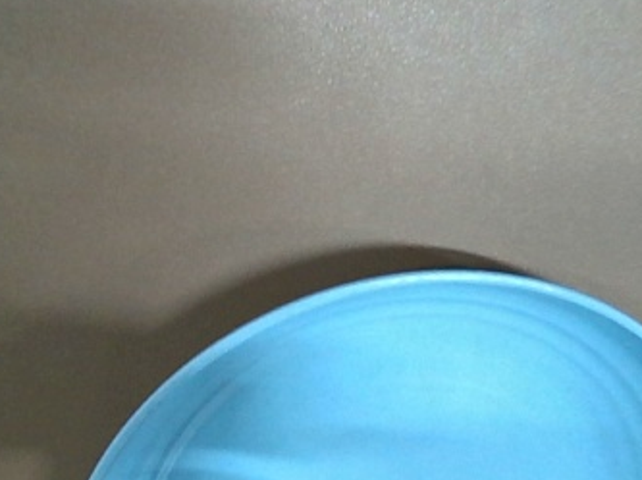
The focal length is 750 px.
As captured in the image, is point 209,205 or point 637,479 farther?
point 637,479

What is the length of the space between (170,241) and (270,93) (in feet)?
0.149

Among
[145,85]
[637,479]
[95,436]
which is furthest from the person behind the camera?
[637,479]

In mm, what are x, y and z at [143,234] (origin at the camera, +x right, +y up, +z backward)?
(-45, 1, -191)

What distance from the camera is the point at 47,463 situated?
0.204m

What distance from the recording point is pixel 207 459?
20.2cm

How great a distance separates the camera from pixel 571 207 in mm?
204

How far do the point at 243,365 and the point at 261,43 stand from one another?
81 millimetres

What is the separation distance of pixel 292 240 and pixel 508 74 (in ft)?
0.231

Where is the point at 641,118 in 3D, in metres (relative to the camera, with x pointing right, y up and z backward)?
(0.087, 0.033, -0.200)

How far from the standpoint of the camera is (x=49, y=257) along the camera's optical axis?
0.622ft

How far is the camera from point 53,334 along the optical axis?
195 millimetres

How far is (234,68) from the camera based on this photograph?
0.184m

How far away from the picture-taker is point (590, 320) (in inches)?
7.70

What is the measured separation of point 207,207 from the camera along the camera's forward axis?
191mm

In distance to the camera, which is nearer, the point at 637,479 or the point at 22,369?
the point at 22,369

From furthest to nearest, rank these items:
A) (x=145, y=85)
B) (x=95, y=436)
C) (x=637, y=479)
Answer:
(x=637, y=479), (x=95, y=436), (x=145, y=85)

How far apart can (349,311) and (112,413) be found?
0.232 feet

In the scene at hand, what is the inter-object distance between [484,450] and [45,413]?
0.409 feet

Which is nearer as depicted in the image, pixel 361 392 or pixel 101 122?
pixel 101 122

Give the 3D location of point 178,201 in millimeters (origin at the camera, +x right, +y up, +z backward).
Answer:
(-36, 10, -190)

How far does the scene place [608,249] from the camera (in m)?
0.209
